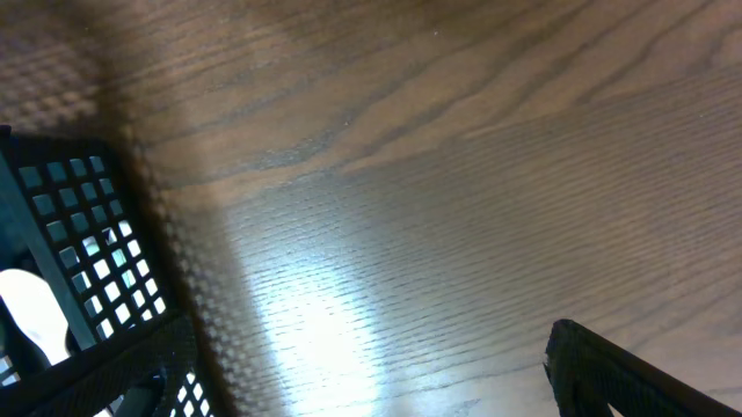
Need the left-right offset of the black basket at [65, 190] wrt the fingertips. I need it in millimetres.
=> left: 139 millimetres
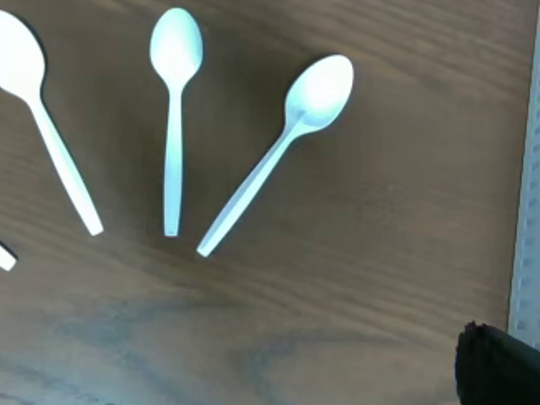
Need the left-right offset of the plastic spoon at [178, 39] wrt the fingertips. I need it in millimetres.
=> left: 15 millimetres
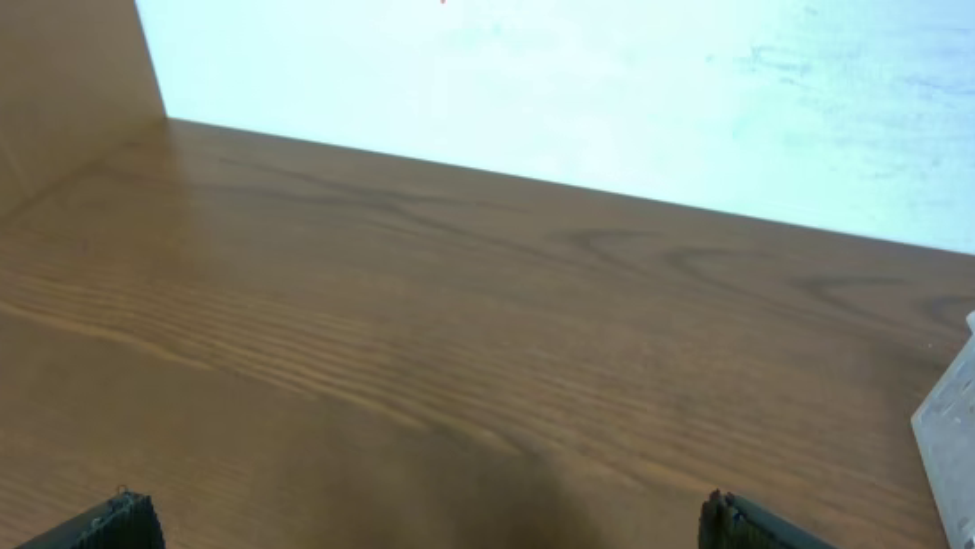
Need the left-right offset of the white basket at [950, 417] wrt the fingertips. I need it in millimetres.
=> right: 315 millimetres
